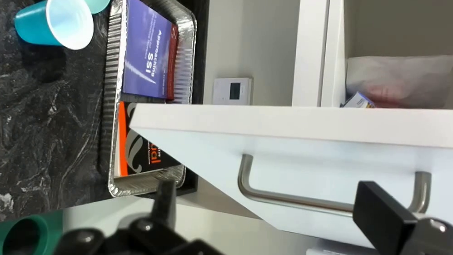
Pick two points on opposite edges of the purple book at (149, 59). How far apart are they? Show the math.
Real size ~ 22.3 cm
Edges: (148, 96), (152, 9)
Size in the image = sqrt((152 - 148)**2 + (96 - 9)**2) = 87 px
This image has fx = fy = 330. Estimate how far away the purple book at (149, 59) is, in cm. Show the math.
Depth = focal length * real size / size in the image = 330 * 22.3 / 87 = 84.6 cm
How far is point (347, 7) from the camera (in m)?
0.59
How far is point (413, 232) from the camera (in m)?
0.11
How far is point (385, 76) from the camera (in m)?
0.65
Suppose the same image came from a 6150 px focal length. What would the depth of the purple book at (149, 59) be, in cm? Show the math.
Depth = focal length * real size / size in the image = 6150 * 22.3 / 87 = 1576.4 cm
